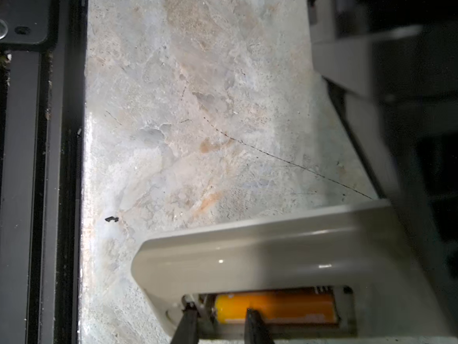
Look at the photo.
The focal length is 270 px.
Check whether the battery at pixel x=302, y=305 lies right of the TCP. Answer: Yes
